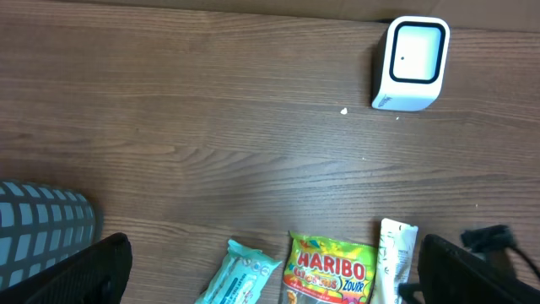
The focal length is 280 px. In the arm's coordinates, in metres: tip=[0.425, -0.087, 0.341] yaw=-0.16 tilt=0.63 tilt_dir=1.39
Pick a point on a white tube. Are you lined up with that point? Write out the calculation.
White tube: pixel (398, 232)
Where the gripper would land, going straight down: (267, 212)
Offset right in the image ≈ 0.194 m
Offset up in the image ≈ -0.027 m
Image right, in the arm's axes = (cos(yaw), sin(yaw)) = (cos(-0.16), sin(-0.16)) = (0.987, -0.159)
Image up, in the arm's axes = (-sin(yaw), cos(yaw)) = (0.159, 0.987)
Move = offset right · image right + offset up · image up = 0.194 · (0.987, -0.159) + (-0.027) · (0.159, 0.987) = (0.187, -0.057) m
Target = tip + move = (0.425, -0.087) + (0.187, -0.057) = (0.612, -0.144) m
Length of the move = √(0.187² + (-0.057)²) = 0.195 m
Lined up (within 0.02 m)? 0.195 ≥ 0.02, so no
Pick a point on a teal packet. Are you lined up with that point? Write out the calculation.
Teal packet: pixel (248, 266)
Where the gripper would land, going straight down: (267, 212)
Offset right in the image ≈ -0.026 m
Offset up in the image ≈ -0.075 m
Image right, in the arm's axes = (cos(yaw), sin(yaw)) = (cos(-0.16), sin(-0.16)) = (0.987, -0.159)
Image up, in the arm's axes = (-sin(yaw), cos(yaw)) = (0.159, 0.987)
Move = offset right · image right + offset up · image up = -0.026 · (0.987, -0.159) + (-0.075) · (0.159, 0.987) = (-0.038, -0.070) m
Target = tip + move = (0.425, -0.087) + (-0.038, -0.070) = (0.387, -0.157) m
Length of the move = √((-0.038)² + (-0.070)²) = 0.080 m
Lined up (within 0.02 m)? 0.080 ≥ 0.02, so no
